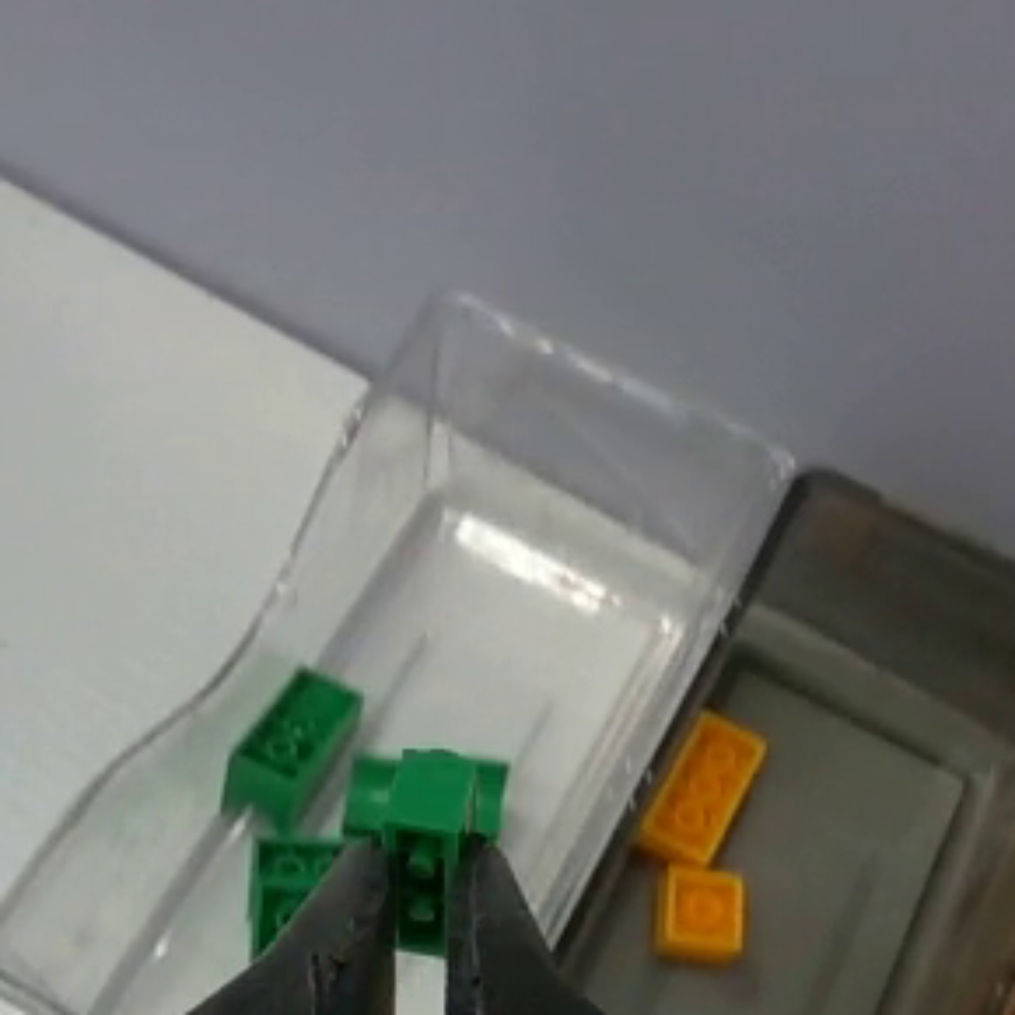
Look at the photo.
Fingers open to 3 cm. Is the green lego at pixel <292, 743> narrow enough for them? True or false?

true

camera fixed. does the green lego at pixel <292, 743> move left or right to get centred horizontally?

right

